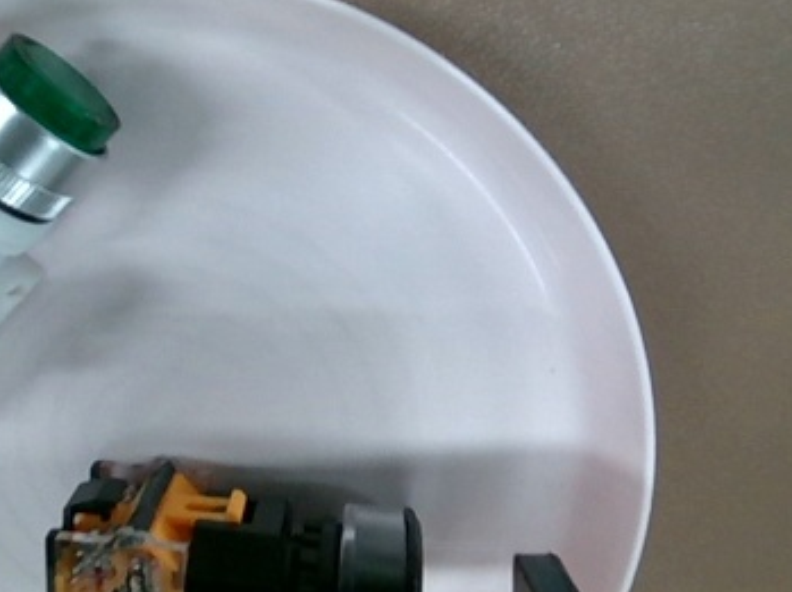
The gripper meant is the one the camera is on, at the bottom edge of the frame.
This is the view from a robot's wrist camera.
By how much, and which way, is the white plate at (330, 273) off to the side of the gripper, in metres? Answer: For the white plate at (330, 273): 0.014 metres right.
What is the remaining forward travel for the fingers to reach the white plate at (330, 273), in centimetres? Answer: 0.8 centimetres in the pointing direction.
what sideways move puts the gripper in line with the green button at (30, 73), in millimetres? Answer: That's 33 millimetres left.
